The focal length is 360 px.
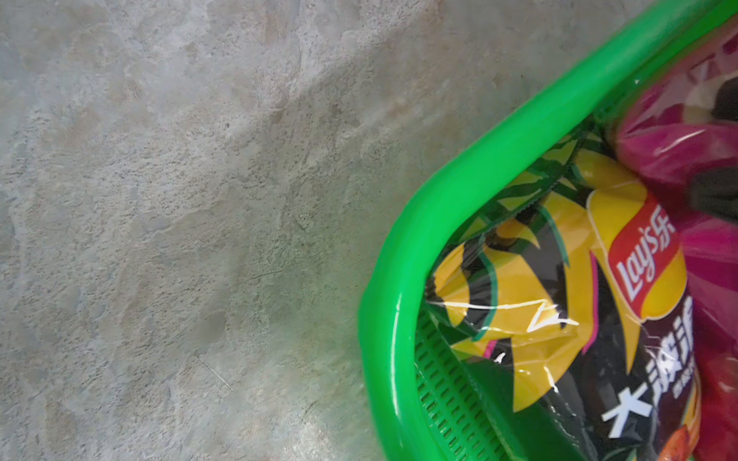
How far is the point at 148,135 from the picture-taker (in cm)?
16.4

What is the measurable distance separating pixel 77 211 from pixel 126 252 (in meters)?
0.026

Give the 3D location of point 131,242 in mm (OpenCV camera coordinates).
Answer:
(-110, 5, 155)

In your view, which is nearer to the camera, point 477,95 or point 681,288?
point 681,288

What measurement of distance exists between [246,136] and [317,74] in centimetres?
5.3

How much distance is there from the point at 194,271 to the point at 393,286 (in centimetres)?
10.5

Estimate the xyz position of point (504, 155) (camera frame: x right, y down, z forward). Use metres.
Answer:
(0.046, -0.024, 0.136)

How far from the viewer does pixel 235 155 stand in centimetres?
18.0

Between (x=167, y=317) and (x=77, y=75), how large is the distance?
10.9cm

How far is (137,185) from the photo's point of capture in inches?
6.27

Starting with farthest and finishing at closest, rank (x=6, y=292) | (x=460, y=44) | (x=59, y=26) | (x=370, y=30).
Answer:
(x=460, y=44), (x=370, y=30), (x=59, y=26), (x=6, y=292)

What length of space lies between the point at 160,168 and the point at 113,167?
20 millimetres

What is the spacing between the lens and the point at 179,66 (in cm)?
17.3

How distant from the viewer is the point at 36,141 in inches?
5.68

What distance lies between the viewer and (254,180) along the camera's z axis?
18.3cm

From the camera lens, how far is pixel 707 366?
0.592 ft

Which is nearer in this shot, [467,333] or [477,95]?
[467,333]

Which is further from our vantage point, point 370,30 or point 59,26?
point 370,30

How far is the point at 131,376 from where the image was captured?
0.488ft

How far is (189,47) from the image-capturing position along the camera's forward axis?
176mm

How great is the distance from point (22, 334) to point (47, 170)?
67mm

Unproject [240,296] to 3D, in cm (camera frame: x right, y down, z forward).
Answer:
(-6.5, 3.1, 17.4)

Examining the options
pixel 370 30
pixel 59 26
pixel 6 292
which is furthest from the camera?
pixel 370 30
